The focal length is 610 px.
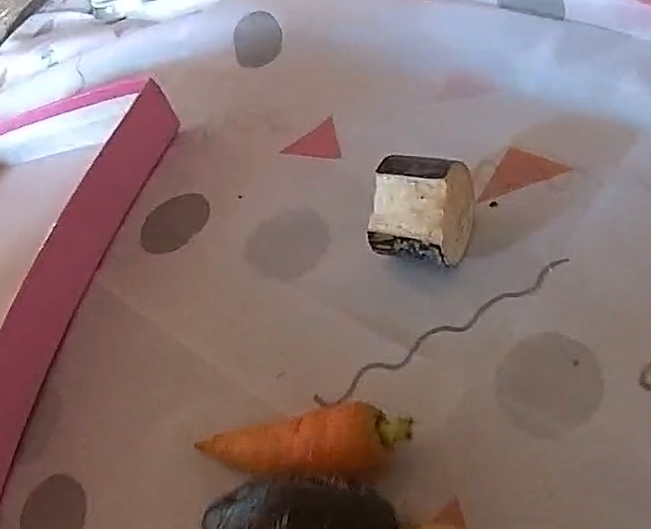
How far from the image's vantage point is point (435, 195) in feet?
0.580

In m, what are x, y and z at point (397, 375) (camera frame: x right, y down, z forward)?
(0.021, 0.032, 0.176)

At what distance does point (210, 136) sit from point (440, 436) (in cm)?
18.0

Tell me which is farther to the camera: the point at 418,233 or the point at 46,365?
the point at 46,365

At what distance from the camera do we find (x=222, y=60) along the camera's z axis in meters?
0.316

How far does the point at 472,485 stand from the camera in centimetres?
14.8

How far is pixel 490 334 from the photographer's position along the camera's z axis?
17.5cm

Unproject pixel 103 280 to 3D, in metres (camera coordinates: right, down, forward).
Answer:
(-0.091, 0.003, 0.240)

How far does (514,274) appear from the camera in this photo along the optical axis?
0.185m

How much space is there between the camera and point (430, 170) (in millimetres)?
180

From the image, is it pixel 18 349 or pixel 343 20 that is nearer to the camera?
pixel 18 349

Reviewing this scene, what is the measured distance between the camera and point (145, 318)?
0.720 ft

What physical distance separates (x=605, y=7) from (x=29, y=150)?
30.8 cm

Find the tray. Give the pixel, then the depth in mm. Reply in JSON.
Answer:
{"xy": [11, 348], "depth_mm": 200}

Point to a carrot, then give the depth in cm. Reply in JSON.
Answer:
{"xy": [308, 436], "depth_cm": 15.4}

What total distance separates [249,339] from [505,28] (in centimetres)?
16.5

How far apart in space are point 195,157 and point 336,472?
171mm

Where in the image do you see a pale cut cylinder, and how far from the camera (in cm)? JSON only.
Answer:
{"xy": [420, 214], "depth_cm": 17.8}

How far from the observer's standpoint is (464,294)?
186mm
